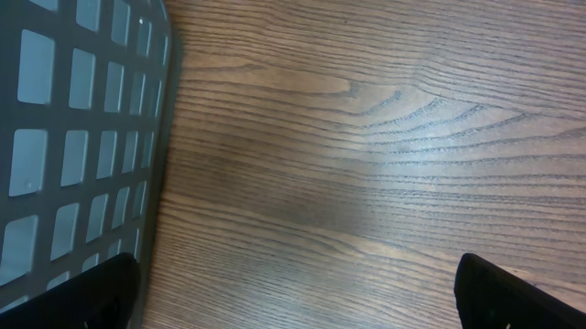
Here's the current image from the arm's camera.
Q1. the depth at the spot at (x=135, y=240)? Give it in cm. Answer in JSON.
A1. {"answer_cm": 22.0}

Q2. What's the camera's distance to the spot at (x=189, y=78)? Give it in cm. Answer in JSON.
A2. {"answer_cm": 25.3}

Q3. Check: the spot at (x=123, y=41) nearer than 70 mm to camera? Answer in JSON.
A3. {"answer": false}

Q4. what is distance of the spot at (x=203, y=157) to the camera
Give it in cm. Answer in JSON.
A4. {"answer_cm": 25.7}

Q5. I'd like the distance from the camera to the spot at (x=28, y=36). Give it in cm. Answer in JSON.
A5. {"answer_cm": 10.9}

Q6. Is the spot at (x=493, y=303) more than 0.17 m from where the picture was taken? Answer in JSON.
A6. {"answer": false}

